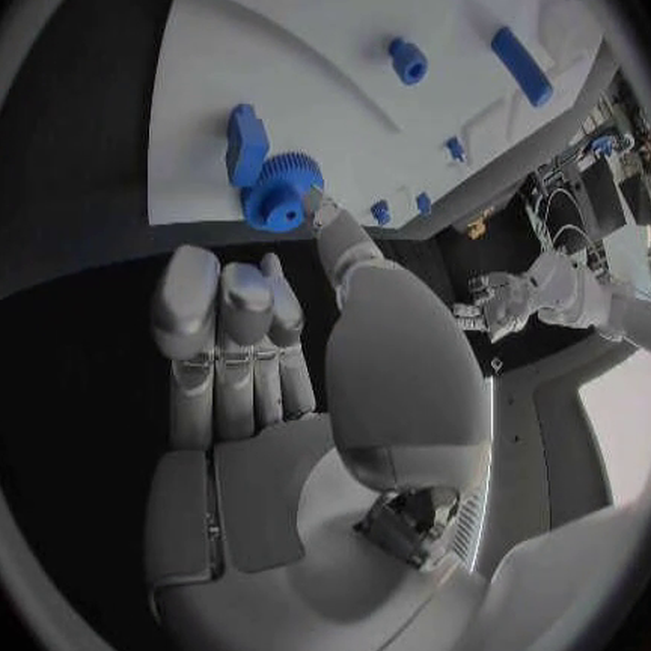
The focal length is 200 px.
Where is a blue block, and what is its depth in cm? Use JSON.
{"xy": [244, 143], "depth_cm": 6.7}
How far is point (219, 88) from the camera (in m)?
0.06
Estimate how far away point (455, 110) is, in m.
0.12
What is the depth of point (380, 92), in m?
0.09
